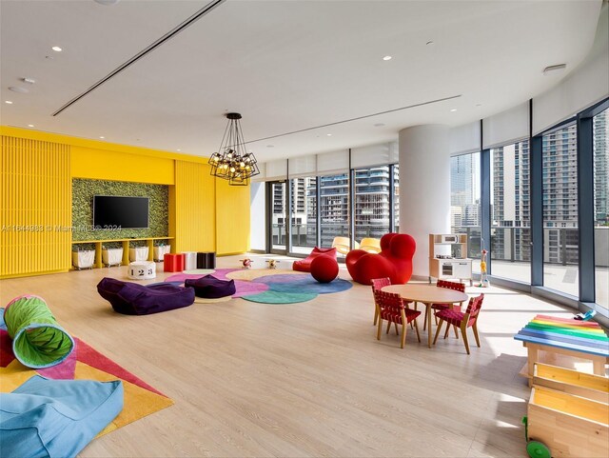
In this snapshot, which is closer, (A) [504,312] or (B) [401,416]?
(B) [401,416]

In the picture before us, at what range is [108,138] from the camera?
927 centimetres

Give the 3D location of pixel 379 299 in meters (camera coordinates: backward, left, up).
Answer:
(-4.28, -0.91, -0.86)

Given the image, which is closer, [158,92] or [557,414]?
[557,414]

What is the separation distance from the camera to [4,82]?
5.43m

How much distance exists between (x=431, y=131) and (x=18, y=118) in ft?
29.5

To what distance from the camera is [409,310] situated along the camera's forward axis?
424 centimetres

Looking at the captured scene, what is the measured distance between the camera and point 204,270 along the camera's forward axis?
957cm

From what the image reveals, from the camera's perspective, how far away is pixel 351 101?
253 inches

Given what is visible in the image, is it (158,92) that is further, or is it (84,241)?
(84,241)

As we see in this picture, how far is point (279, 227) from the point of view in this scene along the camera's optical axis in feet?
45.3

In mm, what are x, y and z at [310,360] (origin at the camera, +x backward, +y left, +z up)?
(-3678, -65, -1378)

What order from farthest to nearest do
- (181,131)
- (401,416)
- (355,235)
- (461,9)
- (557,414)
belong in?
(355,235)
(181,131)
(461,9)
(401,416)
(557,414)

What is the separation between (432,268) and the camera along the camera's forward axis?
299 inches

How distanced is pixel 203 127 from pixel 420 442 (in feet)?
24.9

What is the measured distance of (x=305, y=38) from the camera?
4180 millimetres

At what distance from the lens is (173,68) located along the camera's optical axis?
4.98 m

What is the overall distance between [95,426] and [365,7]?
14.1ft

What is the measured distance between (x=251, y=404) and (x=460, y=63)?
4987 mm

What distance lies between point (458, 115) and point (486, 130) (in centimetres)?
86

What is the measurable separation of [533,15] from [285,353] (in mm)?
4534

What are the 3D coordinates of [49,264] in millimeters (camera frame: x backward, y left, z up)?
(-8875, 6447, -892)

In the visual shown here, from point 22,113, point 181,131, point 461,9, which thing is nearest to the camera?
point 461,9
